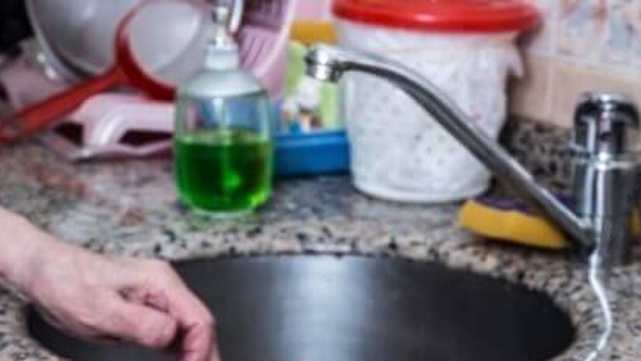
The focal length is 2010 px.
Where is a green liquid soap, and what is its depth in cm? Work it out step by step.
Location: (223, 169)
Edge pixels: (175, 164), (270, 175)
Apparent size = √((270 - 175)² + (175 - 164)²) = 96 px
Real size ≈ 8.3 cm
Depth = focal length · real size / apparent size = 2010 · 8.3 / 96 = 173.8 cm
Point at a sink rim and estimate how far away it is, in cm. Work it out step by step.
Location: (403, 257)
Edge pixels: (28, 303), (580, 303)
Apparent size = 580 - 28 = 552 px
Real size ≈ 42.9 cm
Depth = focal length · real size / apparent size = 2010 · 42.9 / 552 = 156.2 cm
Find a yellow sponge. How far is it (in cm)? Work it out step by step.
Location: (520, 222)
Edge pixels: (459, 216), (638, 235)
Apparent size = √((638 - 459)² + (235 - 216)²) = 180 px
Real size ≈ 14.6 cm
Depth = focal length · real size / apparent size = 2010 · 14.6 / 180 = 163.0 cm
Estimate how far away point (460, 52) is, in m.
1.724
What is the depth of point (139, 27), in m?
1.946
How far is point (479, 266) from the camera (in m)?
1.648
